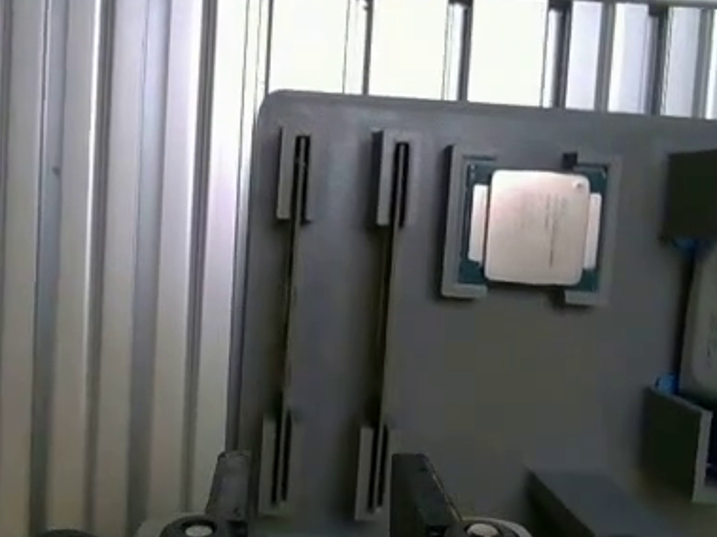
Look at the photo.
Is the CPU at (x=538, y=227) less than 200 millimeters from the camera? Answer yes or no.
No
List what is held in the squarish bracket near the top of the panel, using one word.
Processor
Is the grey holder at (x=509, y=405) out past 700 millimeters from the camera? Answer yes or no.
No
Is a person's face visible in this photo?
No, there isn't one
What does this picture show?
A gripper's-eye view of a gray panel holding a silver-topped processor beside two long vertical slots, with ridged metal behind it.
The CPU at (x=538, y=227) is how far from the grey holder at (x=509, y=405)? I need it in millimetres.
72
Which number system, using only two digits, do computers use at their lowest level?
The binary system
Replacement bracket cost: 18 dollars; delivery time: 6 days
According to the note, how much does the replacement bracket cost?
The replacement bracket costs 18 dollars.
